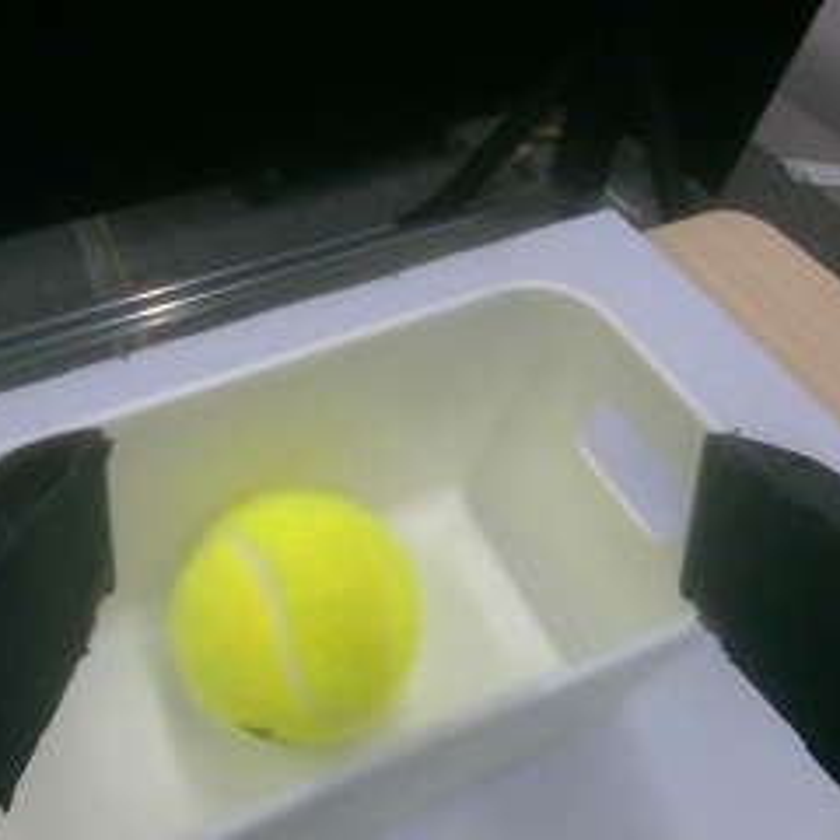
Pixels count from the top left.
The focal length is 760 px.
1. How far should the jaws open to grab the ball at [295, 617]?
6.7 centimetres
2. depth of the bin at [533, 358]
22.0 centimetres
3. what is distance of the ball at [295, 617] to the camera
19.0 centimetres
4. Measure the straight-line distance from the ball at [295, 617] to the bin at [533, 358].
10.0 centimetres
